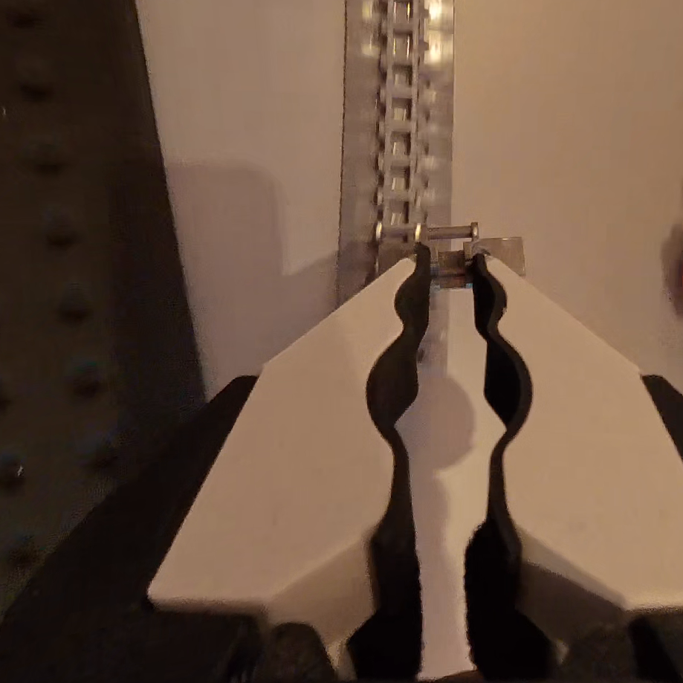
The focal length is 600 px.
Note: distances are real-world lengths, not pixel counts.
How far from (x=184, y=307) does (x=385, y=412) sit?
117 millimetres

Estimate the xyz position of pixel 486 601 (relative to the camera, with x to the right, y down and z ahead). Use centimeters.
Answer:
(5.2, 8.9, 20.5)

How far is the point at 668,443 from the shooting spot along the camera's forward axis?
2.99 inches

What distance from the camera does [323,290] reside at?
208 mm

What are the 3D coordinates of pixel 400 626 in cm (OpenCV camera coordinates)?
(2.2, 9.6, 20.6)

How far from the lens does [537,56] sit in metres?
0.210

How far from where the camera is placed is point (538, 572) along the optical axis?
68 mm

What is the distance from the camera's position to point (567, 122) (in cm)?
21.0

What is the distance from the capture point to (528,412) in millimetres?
85

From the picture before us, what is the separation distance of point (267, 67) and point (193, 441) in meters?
0.162

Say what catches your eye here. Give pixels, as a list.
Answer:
- small grey link (461,250)

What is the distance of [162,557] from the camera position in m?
0.073

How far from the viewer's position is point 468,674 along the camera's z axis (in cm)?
20.6

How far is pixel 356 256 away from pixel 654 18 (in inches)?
5.94
